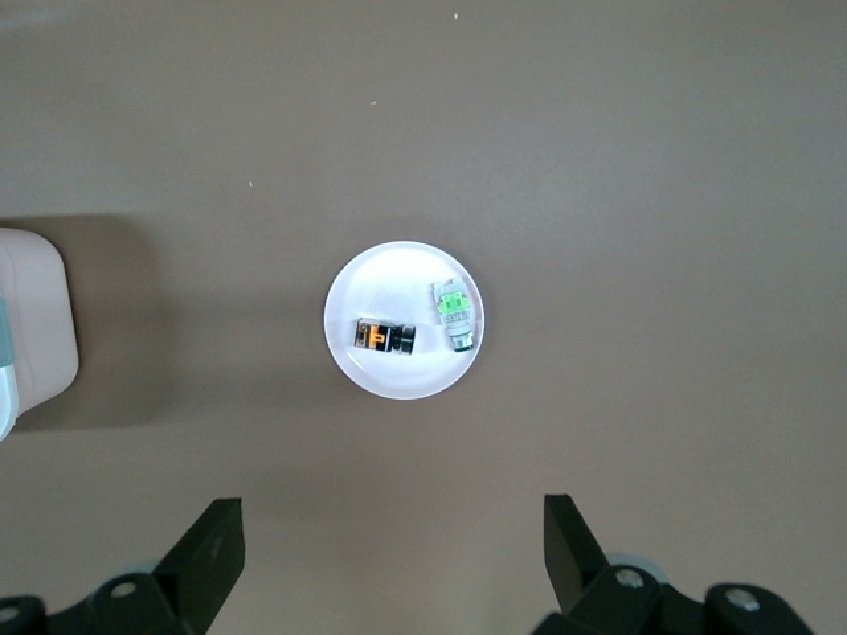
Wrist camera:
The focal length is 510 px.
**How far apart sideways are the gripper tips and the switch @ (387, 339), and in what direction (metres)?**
0.030 metres left or so.

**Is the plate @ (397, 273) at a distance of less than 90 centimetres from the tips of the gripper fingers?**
Yes.

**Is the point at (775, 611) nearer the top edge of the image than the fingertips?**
No.

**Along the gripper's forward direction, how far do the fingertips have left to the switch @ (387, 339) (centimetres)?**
Looks like 41.3 centimetres.

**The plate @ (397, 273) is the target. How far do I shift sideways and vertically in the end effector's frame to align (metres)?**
It's 0.018 metres left and 0.063 metres up.

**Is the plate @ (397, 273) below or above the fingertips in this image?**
The plate @ (397, 273) appears above the fingertips in the image.

